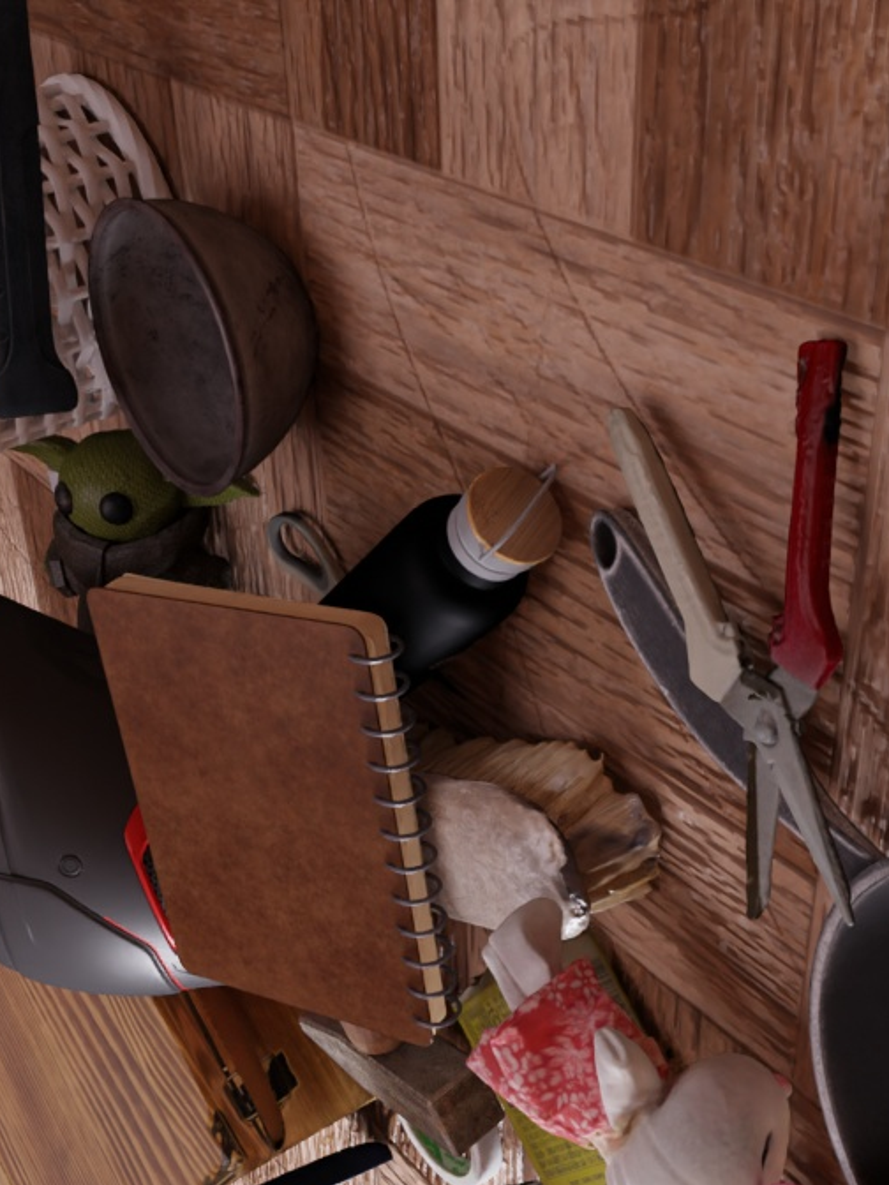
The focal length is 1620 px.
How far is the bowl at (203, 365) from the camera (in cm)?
78.5
